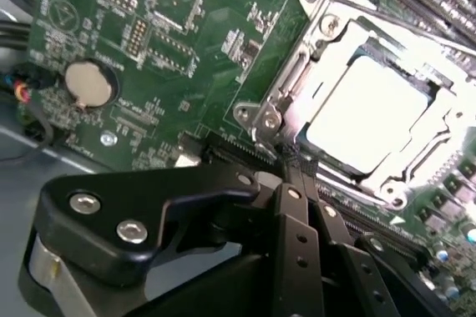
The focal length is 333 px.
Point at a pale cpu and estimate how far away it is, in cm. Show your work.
Pixel: (367, 112)
Endpoints: (337, 159), (399, 74)
Apparent size = √((399 − 337)² + (159 − 74)²) = 105 px
Actual size ≈ 4.4 cm
Depth = focal length × actual size ÷ apparent size = 333 × 4.4 ÷ 105 = 14.0 cm
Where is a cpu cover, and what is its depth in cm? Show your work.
Pixel: (350, 137)
Endpoints: (338, 159), (399, 75)
Apparent size = √((399 − 338)² + (159 − 75)²) = 104 px
Actual size ≈ 4.4 cm
Depth = focal length × actual size ÷ apparent size = 333 × 4.4 ÷ 104 = 14.1 cm
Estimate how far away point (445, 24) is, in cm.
13.0
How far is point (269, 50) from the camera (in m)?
0.141
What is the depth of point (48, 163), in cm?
15.8
